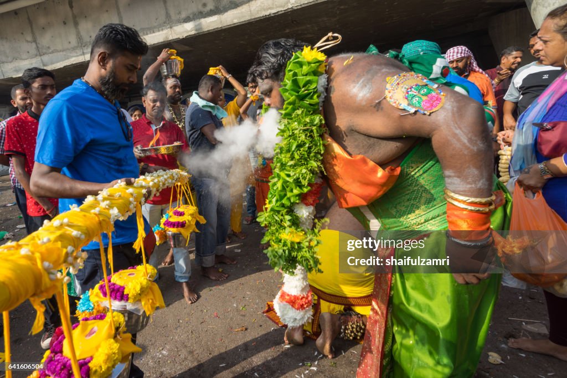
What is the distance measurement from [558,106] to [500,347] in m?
1.87

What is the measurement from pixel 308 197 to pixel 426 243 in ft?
2.35

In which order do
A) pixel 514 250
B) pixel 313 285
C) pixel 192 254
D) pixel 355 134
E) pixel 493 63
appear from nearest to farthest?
1. pixel 355 134
2. pixel 514 250
3. pixel 313 285
4. pixel 192 254
5. pixel 493 63

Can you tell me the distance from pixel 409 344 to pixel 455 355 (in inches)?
9.6

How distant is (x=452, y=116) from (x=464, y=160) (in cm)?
21

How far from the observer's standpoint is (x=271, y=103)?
83.8 inches

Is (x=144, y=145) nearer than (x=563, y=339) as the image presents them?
No

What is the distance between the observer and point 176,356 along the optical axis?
2.83m

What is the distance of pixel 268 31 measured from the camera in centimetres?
809

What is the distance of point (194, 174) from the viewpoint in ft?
13.4

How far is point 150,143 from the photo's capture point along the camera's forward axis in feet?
12.8

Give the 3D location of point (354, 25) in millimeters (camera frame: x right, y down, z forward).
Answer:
(1776, -4091, 8180)

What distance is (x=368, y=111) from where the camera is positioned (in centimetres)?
160

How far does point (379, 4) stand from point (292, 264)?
22.8ft

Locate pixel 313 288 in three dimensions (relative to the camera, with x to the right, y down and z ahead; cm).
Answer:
(23, 77, 252)

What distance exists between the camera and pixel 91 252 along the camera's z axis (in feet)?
6.72

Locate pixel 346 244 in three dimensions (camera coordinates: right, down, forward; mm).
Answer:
(428, 377, 2211)

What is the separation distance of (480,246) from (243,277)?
3060 millimetres

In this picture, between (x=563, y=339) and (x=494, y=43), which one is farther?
(x=494, y=43)

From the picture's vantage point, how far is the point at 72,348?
1092 mm

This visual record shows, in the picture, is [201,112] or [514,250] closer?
[514,250]

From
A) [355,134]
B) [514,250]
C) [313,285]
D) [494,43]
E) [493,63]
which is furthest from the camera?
[493,63]

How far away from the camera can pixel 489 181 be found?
4.91ft
